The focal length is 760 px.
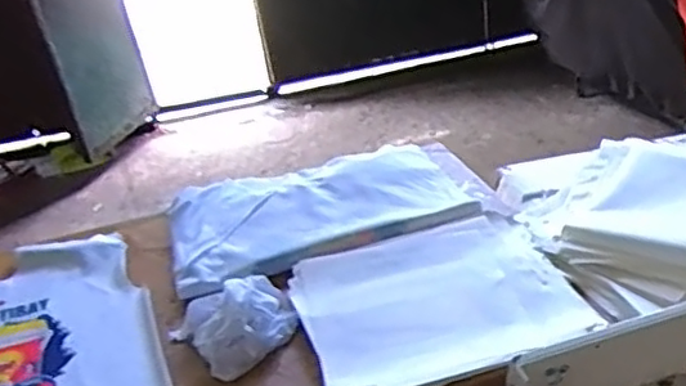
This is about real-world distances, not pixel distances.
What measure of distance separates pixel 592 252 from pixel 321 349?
1.527ft

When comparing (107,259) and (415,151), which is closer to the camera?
(107,259)

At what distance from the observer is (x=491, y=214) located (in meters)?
1.36

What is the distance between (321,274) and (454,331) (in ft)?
0.88

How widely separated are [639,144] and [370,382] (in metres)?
0.75

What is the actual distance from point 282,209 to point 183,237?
0.18 meters

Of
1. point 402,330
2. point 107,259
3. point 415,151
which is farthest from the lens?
point 415,151

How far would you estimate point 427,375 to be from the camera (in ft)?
3.29

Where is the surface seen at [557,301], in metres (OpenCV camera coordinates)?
(0.331, 0.166, 1.125)

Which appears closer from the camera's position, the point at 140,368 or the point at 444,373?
the point at 444,373

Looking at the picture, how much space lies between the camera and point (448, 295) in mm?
1170

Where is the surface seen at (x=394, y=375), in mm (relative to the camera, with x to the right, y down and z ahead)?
(71, 246, 1012)

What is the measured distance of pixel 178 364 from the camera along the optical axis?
116.2cm

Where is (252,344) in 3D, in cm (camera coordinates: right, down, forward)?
(-12.7, 22.2, 112.8)

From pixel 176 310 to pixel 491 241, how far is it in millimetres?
531

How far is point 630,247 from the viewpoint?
1.18m

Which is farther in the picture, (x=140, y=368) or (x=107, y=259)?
(x=107, y=259)

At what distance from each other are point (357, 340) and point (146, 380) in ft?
1.01

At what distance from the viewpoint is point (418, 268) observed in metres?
1.25

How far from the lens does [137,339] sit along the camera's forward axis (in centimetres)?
122.5

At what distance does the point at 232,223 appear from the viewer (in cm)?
148.8

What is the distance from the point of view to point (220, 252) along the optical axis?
1.39 m

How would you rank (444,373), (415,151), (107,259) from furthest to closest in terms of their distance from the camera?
1. (415,151)
2. (107,259)
3. (444,373)
